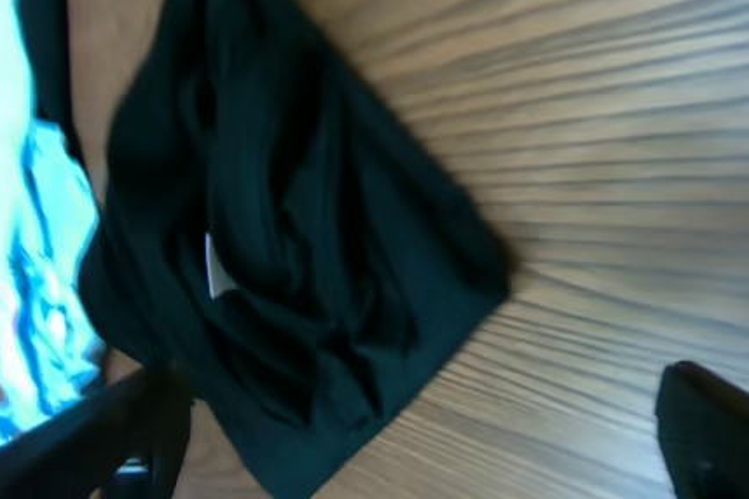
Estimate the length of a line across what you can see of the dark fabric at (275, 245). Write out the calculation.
True span ≈ 18.4 cm
Edges: (127, 97), (419, 388)
Apparent span = sqrt((419 - 127)^2 + (388 - 97)^2) = 412 px
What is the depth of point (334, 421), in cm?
26.3
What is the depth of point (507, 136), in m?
0.216
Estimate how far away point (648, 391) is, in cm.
19.8
